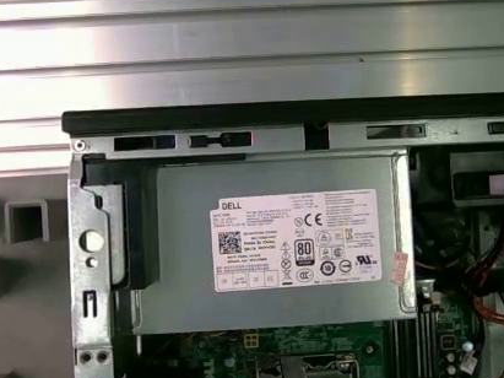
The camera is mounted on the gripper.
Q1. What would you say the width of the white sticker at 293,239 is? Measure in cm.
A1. 4.3 cm

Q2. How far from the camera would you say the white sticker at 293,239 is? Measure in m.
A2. 0.223 m

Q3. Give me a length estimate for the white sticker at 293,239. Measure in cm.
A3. 7.6 cm

